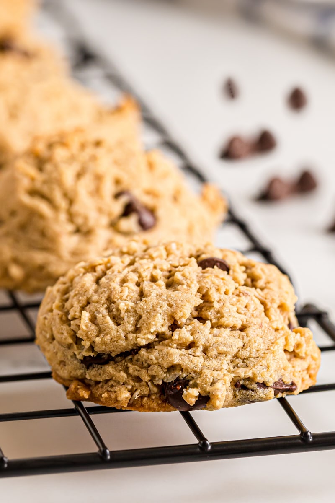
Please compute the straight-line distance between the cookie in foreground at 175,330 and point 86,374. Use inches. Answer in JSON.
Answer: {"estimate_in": 0.9}
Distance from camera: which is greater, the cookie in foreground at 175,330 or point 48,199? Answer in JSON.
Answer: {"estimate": "point 48,199"}
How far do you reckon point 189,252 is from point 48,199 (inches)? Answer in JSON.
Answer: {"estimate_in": 1.9}
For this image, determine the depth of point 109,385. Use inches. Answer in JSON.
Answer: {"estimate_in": 9.4}
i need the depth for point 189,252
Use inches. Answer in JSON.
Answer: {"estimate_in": 10.1}
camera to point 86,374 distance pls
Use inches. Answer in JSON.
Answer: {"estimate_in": 9.5}
